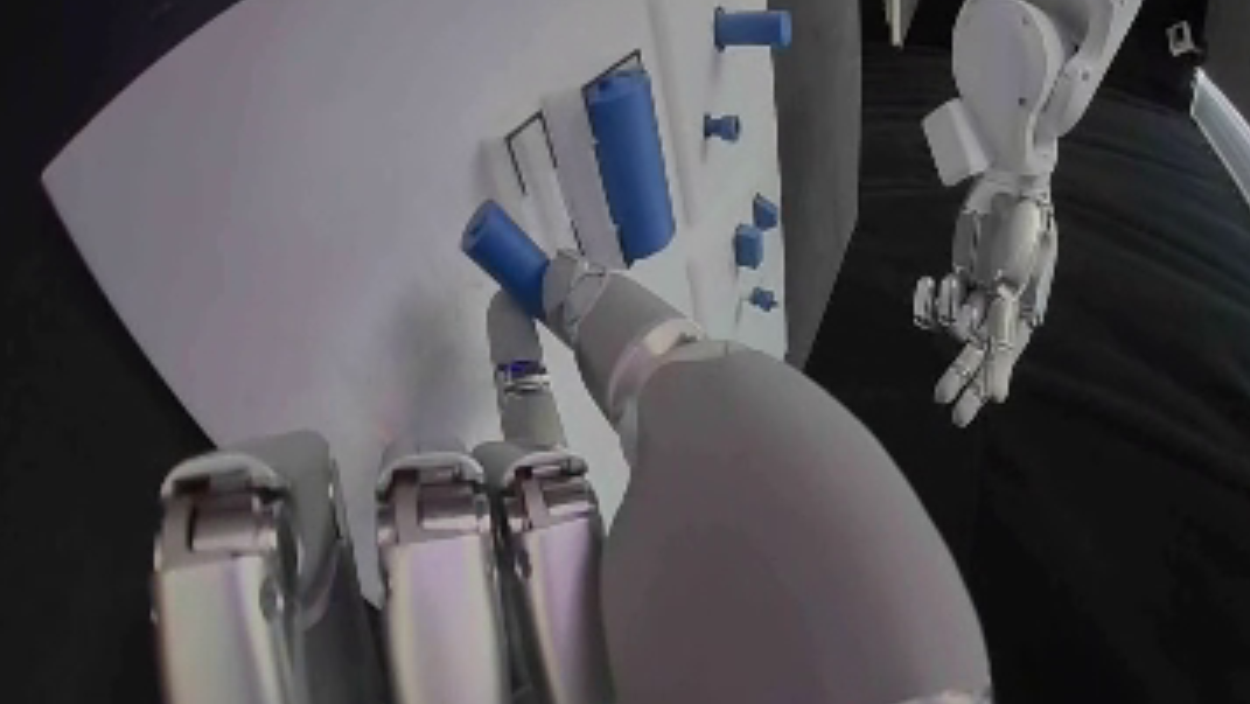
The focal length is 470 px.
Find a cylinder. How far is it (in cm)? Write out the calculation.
Location: (625, 159)
Edges: (600, 166), (662, 153)
Apparent size = √((662 − 600)² + (166 − 153)²) = 63 px
Actual size ≈ 2.5 cm
Distance from the camera = focal length × actual size ÷ apparent size = 470 × 2.5 ÷ 63 = 18.7 cm
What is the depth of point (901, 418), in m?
0.92
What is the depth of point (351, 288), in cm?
12.3
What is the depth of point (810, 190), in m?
0.49
